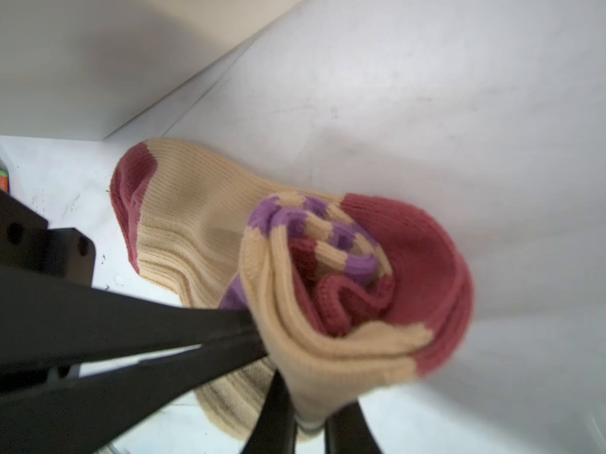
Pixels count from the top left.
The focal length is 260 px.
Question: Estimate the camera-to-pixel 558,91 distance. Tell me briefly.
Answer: 0.062 meters or so.

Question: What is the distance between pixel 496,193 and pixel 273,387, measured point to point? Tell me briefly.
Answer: Looks like 0.083 meters.

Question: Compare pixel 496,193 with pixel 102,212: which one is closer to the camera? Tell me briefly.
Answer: Pixel 496,193 is in front.

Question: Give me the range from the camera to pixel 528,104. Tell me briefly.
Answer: Approximately 0.066 meters.

